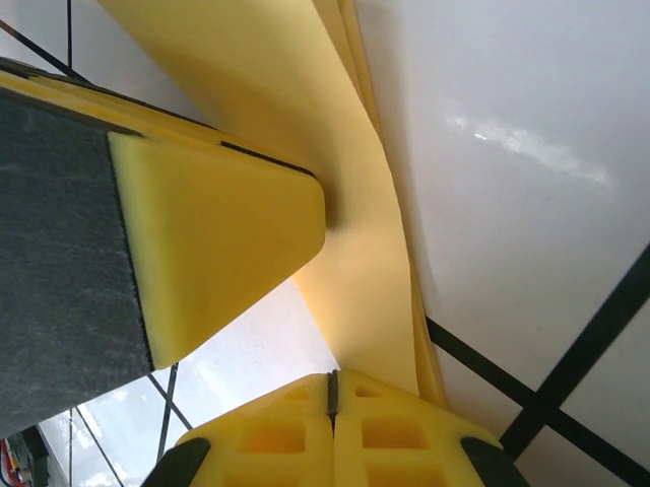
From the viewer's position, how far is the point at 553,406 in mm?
67

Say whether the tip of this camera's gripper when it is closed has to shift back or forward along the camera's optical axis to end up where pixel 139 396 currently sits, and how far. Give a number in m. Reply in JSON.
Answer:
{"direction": "forward", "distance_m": 0.089}

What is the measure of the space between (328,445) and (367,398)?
17 mm

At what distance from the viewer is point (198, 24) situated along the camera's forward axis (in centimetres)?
9.6

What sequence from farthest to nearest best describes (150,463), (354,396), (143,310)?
(150,463), (354,396), (143,310)

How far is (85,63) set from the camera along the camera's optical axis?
154 mm

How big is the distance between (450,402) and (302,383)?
1.19 inches

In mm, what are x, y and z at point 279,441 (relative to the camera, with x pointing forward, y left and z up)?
(72, 8, -35)

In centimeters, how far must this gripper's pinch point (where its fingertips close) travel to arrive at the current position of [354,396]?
1.6

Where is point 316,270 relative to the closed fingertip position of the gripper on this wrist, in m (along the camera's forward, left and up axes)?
(0.001, 0.004, 0.029)

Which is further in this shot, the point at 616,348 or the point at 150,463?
the point at 150,463

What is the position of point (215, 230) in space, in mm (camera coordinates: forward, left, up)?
(61, 17, 3)

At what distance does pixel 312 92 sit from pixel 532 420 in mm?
74

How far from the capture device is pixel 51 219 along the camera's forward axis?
53mm

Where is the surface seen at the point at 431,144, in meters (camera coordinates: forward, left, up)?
(0.072, -0.019, 0.019)

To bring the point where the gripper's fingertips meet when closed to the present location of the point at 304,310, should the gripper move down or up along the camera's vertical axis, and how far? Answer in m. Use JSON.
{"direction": "up", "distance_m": 0.018}

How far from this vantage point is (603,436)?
6.3 cm

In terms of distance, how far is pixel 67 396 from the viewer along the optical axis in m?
0.06

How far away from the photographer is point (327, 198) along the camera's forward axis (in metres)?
0.09

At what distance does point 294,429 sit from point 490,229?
49 mm

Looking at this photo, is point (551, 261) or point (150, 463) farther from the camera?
point (150, 463)

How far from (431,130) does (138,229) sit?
2.00 inches

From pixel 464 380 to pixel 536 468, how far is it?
18 millimetres

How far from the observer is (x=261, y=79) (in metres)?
0.09

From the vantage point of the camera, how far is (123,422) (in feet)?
0.67

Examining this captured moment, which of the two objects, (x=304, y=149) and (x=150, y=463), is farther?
(x=150, y=463)

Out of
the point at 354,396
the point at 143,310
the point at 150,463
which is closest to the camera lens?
the point at 143,310
